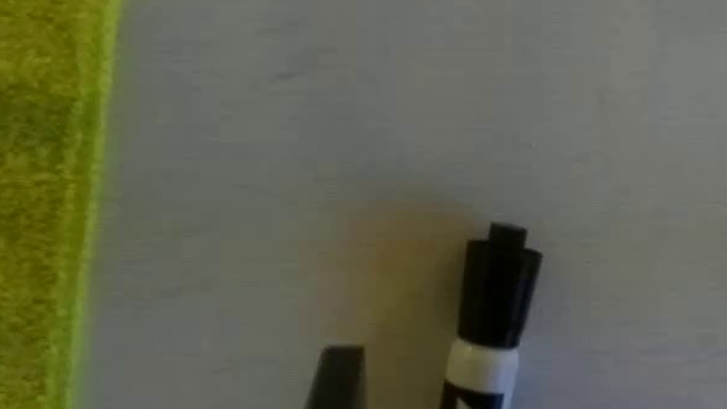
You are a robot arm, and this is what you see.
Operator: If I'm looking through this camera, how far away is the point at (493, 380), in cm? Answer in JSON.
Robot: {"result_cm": 21.2}
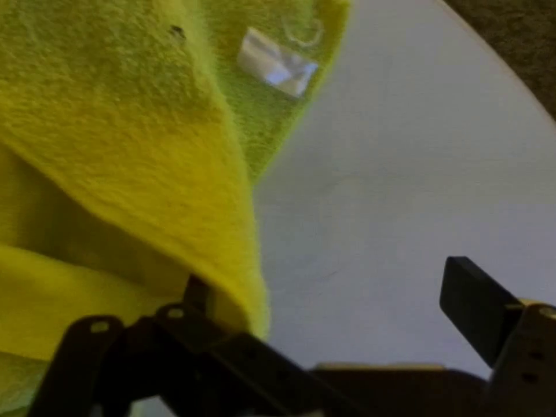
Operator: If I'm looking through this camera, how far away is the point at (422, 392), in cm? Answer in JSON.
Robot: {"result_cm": 9.1}
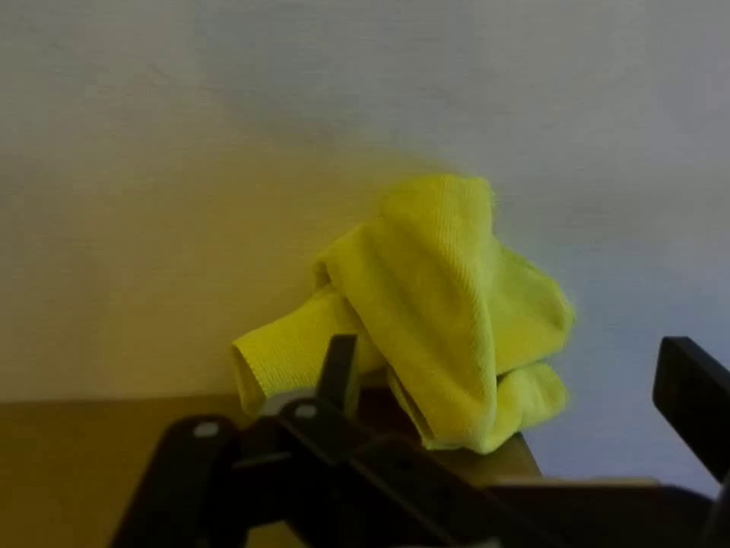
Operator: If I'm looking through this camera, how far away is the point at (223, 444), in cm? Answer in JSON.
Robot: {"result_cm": 10.4}
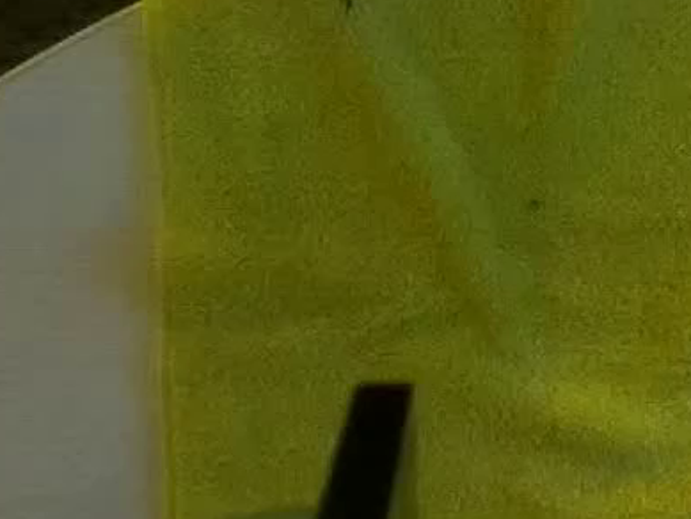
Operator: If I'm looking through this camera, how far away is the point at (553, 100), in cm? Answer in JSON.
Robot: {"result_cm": 52.3}
